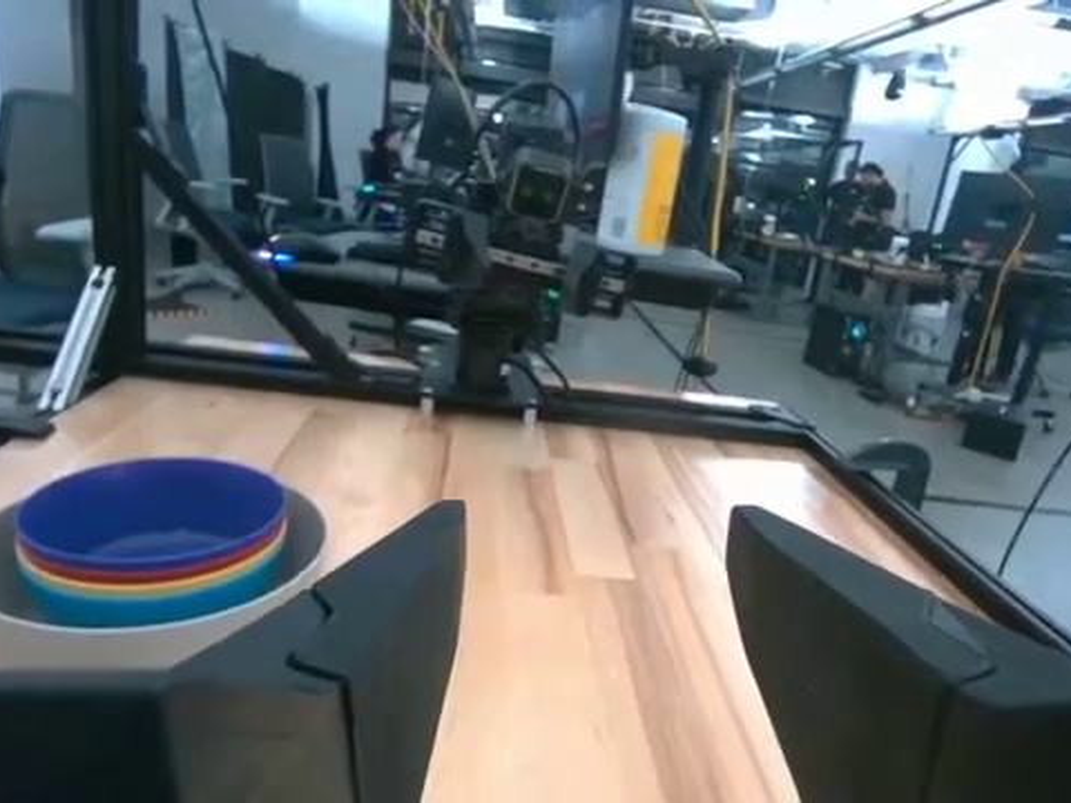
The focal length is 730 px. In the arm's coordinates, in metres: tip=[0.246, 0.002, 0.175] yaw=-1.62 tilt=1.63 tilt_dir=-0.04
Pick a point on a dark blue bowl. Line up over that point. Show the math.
Dark blue bowl: at (148, 509)
Where the gripper would land: below the picture
Gap right in the picture ≈ -0.204 m
Gap up in the picture ≈ 0.255 m
Picture right, in the arm's axes = (cos(yaw), sin(yaw)) = (cos(-1.62), sin(-1.62)) = (-0.049, -0.999)
Picture up, in the arm's axes = (-sin(yaw), cos(yaw)) = (0.999, -0.049)
Move = gap right · picture right + gap up · picture up = -0.204 · (-0.049, -0.999) + 0.255 · (0.999, -0.049) = (0.265, 0.191) m
Goal = tip + move = (0.246, 0.002) + (0.265, 0.191) = (0.511, 0.193) m
Distance to move = √(0.265² + 0.191²) = 0.327 m
Lined up before the move (within 0.02 m)? 0.327 ≥ 0.02, so no
